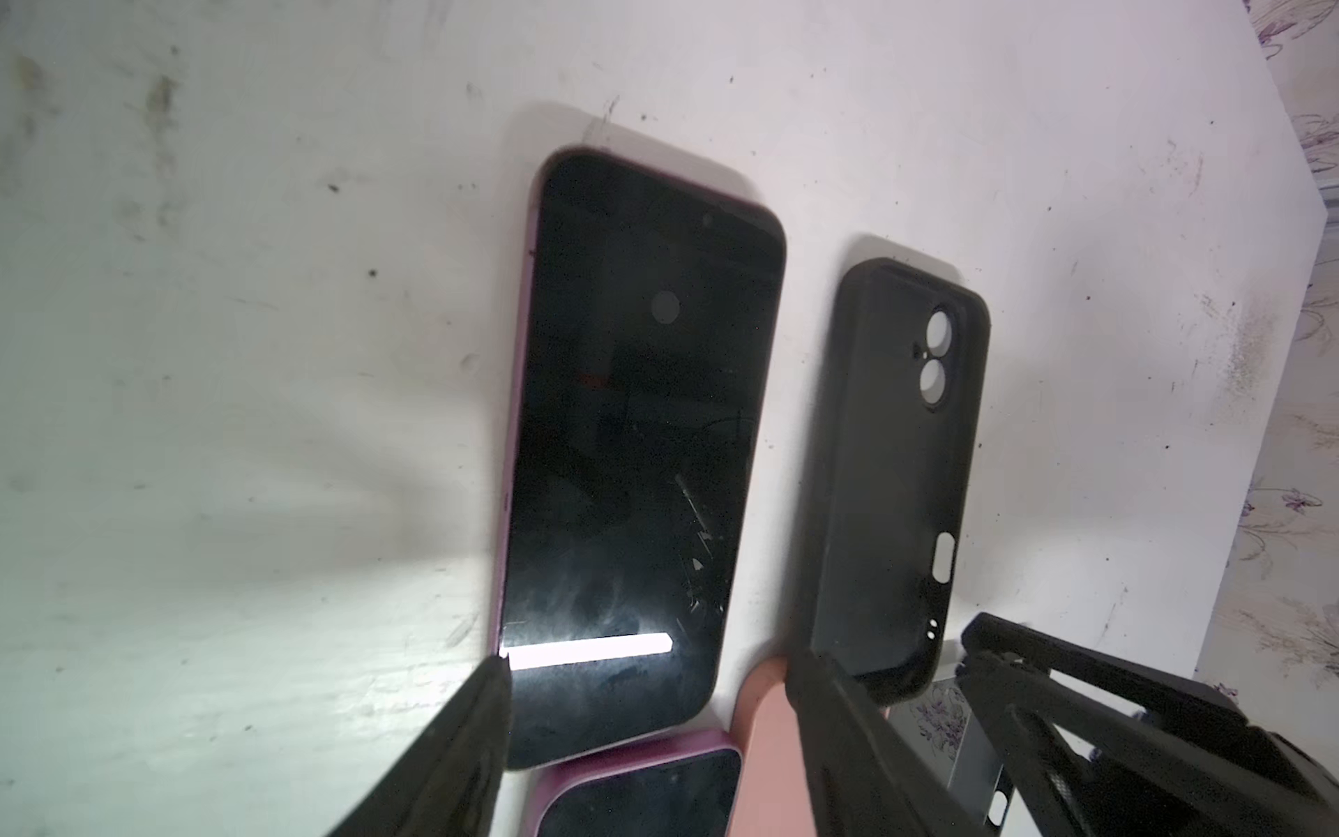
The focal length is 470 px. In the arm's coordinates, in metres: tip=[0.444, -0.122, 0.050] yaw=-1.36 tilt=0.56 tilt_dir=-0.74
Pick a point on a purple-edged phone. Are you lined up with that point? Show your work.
Purple-edged phone: pixel (657, 789)
Where the gripper would land: (594, 598)
Offset right in the picture ≈ 0.019 m
Offset up in the picture ≈ -0.064 m
Picture right, in the arm's axes = (cos(yaw), sin(yaw)) = (cos(-1.36), sin(-1.36)) = (0.209, -0.978)
Picture up, in the arm's axes = (-sin(yaw), cos(yaw)) = (0.978, 0.209)
Move = offset right × picture right + offset up × picture up = 0.019 × (0.209, -0.978) + (-0.064) × (0.978, 0.209) = (-0.059, -0.032) m
New position = tip + move = (0.444, -0.122) + (-0.059, -0.032) = (0.385, -0.154) m
Length of the move = √((-0.059)² + (-0.032)²) = 0.067 m
Lined up (within 0.02 m)? 0.067 ≥ 0.02, so no
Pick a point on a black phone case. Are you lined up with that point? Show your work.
Black phone case: pixel (890, 446)
Where the gripper would land: (594, 598)
Offset right in the picture ≈ 0.119 m
Offset up in the picture ≈ 0.026 m
Picture right, in the arm's axes = (cos(yaw), sin(yaw)) = (cos(-1.36), sin(-1.36)) = (0.209, -0.978)
Picture up, in the arm's axes = (-sin(yaw), cos(yaw)) = (0.978, 0.209)
Move = offset right × picture right + offset up × picture up = 0.119 × (0.209, -0.978) + 0.026 × (0.978, 0.209) = (0.050, -0.111) m
New position = tip + move = (0.444, -0.122) + (0.050, -0.111) = (0.494, -0.233) m
Length of the move = √(0.050² + (-0.111)²) = 0.122 m
Lined up (within 0.02 m)? 0.122 ≥ 0.02, so no
